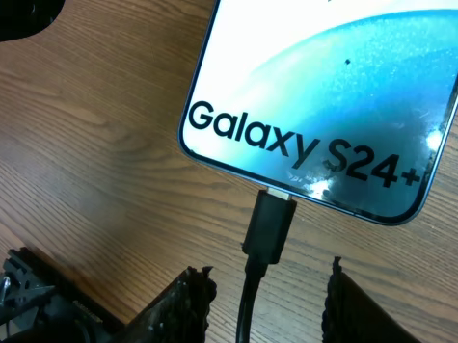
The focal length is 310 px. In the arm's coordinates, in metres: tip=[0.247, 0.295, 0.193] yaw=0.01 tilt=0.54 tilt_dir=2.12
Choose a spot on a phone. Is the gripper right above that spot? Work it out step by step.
Phone: at (330, 78)
Where the gripper would land: (337, 216)
Gap right in the picture ≈ 0.019 m (measured parallel to the ground, though from here the point appears left of the landing spot)
Gap up in the picture ≈ 0.061 m
Picture right, in the arm's axes = (cos(yaw), sin(yaw)) = (cos(0.01), sin(0.01)) = (1.000, 0.010)
Picture up, in the arm's axes = (-sin(yaw), cos(yaw)) = (-0.010, 1.000)
Move = gap right * picture right + gap up * picture up = 0.019 * (1.000, 0.010) + 0.061 * (-0.010, 1.000) = (0.018, 0.061) m
Goal = tip + move = (0.247, 0.295) + (0.018, 0.061) = (0.265, 0.356) m
Distance to move = sqrt(0.018^2 + 0.061^2) = 0.064 m
Lined up (within 0.02 m)? 0.064 >= 0.02, so no
